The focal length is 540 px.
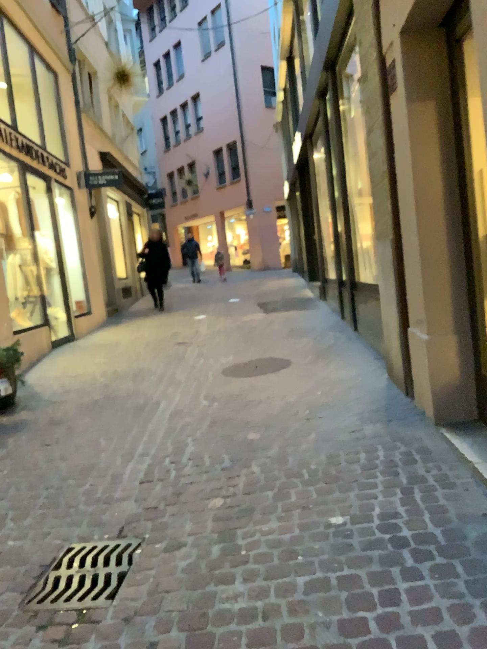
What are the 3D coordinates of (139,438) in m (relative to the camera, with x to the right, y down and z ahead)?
(-0.71, 0.84, 3.77)

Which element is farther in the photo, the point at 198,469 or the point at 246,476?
the point at 198,469

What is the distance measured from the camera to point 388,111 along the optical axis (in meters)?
3.66

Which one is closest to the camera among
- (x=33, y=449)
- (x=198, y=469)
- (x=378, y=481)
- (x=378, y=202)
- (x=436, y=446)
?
(x=378, y=481)

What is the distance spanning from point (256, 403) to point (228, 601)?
2.28 metres

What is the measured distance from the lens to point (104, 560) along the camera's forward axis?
236 cm

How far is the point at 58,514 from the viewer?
9.22ft

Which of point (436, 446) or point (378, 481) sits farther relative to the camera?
point (436, 446)

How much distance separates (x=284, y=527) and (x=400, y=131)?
2351 mm

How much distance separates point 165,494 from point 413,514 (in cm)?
128

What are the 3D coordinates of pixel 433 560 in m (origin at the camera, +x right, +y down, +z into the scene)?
(0.70, 0.89, 1.98)

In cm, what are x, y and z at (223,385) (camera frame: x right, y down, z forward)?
(-17, 60, 482)

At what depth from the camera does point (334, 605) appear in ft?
6.01

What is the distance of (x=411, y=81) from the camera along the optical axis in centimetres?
311

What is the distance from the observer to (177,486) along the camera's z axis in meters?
2.96

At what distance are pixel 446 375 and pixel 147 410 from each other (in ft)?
7.65

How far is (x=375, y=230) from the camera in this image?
13.9 feet

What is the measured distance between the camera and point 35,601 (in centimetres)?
213

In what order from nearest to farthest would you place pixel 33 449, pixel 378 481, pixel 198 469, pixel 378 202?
pixel 378 481 → pixel 198 469 → pixel 33 449 → pixel 378 202

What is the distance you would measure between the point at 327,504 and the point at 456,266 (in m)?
1.56

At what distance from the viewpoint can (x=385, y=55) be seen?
343 cm

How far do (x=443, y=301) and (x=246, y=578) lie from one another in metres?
1.95
